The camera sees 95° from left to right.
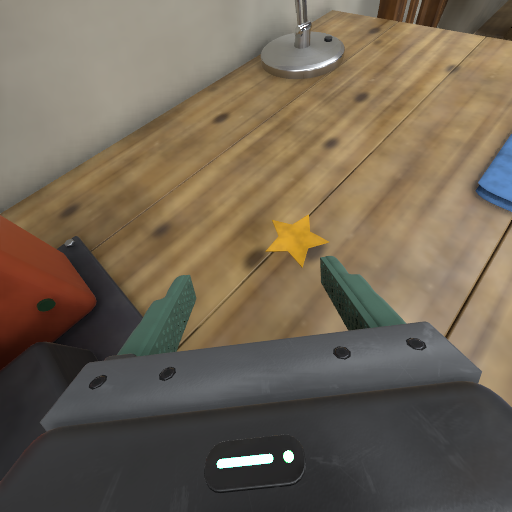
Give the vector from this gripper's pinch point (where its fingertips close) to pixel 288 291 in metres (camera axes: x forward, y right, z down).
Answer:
(0.084, 0.034, 0.022)

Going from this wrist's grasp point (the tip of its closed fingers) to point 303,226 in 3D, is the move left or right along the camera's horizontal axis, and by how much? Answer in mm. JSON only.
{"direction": "right", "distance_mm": 57}

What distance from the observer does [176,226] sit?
304 mm

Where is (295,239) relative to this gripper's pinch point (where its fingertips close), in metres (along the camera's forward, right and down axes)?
(0.111, 0.046, -0.035)

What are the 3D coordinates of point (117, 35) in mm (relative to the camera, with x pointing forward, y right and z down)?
(337, -199, -317)

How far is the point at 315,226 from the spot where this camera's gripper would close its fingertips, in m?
0.149

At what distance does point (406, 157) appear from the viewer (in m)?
0.324

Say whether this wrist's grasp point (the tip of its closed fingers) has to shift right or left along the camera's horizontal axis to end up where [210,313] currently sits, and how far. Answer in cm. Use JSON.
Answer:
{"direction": "left", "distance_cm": 4.8}

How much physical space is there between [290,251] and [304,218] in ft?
0.165

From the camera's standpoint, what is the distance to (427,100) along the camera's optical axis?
1.251 feet

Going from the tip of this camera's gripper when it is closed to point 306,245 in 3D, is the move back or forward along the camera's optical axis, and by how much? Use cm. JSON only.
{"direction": "forward", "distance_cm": 10.6}

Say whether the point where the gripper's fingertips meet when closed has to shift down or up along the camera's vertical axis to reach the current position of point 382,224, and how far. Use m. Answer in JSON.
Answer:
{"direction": "up", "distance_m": 0.053}

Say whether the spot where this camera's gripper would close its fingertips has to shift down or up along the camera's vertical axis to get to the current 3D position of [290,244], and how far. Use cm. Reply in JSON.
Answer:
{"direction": "up", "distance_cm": 2.9}

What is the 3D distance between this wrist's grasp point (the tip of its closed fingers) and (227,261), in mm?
114

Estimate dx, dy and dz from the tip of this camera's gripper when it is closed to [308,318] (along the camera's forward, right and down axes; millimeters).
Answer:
(68, 52, 46)

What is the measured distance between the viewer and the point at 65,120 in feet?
1.141

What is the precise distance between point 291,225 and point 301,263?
0.053m

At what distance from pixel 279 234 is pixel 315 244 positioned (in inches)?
1.72

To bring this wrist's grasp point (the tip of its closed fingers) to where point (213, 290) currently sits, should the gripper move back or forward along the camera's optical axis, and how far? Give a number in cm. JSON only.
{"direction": "forward", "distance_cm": 9.2}

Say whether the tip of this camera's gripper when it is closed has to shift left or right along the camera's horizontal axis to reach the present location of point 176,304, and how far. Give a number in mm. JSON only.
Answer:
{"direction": "left", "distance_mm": 44}
